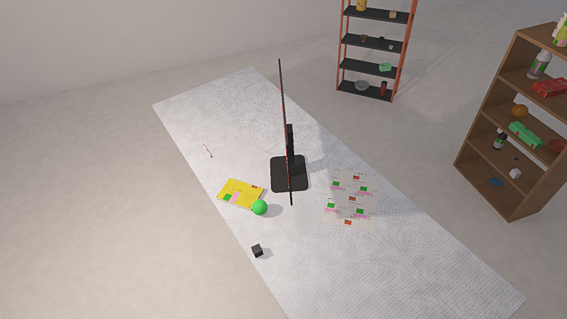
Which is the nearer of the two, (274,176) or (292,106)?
(274,176)

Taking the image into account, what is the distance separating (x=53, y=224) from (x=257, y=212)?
5.750 ft

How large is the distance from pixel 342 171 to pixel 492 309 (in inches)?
29.54

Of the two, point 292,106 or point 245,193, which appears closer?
point 245,193

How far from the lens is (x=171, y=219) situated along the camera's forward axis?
2216mm

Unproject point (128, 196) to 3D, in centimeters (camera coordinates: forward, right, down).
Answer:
(237.8, -112.7, 27.0)

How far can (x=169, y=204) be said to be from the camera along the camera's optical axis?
7.561ft

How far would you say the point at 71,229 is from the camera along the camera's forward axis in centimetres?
221.2

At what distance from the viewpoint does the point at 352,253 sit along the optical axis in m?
1.238

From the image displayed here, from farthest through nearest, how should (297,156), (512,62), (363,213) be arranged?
(512,62)
(297,156)
(363,213)

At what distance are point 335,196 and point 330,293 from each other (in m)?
0.423

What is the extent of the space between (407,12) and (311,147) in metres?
1.608

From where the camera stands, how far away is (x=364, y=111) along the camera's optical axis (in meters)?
2.875

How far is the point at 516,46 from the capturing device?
1.712m

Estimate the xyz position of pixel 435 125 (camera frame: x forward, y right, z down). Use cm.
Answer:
(270.2, 125.4, -28.5)

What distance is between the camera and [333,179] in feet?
4.887

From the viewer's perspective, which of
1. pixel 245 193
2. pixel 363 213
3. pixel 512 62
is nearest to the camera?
pixel 363 213

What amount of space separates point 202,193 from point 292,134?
4.137 feet

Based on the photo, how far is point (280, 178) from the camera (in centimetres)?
150.1

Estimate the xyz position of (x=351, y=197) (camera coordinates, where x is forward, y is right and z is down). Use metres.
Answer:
(1.416, 0.295, 0.163)

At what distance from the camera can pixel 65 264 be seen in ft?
6.683

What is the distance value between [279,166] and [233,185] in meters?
0.238
